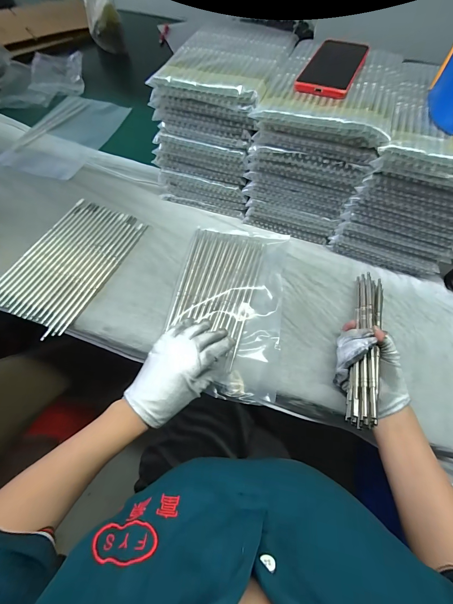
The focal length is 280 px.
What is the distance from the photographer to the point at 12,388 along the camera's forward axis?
57.4 centimetres

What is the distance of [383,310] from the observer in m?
0.491

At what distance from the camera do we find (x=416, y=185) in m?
0.396

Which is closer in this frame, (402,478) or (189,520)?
(189,520)

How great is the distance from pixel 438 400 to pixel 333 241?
311mm

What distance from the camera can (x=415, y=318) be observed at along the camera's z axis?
475 millimetres

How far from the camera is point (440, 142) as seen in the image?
359 mm

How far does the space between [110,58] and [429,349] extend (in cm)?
130.1

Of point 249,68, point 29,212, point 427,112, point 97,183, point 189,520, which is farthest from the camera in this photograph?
point 97,183

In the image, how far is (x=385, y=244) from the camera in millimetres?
489

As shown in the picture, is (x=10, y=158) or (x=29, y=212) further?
(x=10, y=158)

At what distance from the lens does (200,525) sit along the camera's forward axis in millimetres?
213

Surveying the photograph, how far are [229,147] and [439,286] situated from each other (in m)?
0.446

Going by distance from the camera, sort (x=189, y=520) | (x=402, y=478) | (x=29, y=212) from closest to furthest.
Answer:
(x=189, y=520) < (x=402, y=478) < (x=29, y=212)

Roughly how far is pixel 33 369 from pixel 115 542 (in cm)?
53.0

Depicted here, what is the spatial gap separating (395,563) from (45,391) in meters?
0.686

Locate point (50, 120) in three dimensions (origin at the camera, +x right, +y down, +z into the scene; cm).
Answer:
(-46.8, -48.3, 74.5)

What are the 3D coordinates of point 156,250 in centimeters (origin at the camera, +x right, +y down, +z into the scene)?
(-13.4, -9.9, 53.3)

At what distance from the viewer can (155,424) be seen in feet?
1.077

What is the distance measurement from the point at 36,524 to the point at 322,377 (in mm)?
378

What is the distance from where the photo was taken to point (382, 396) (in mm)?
362

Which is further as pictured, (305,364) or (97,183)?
(97,183)

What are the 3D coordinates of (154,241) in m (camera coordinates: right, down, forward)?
(-0.141, -0.119, 0.547)
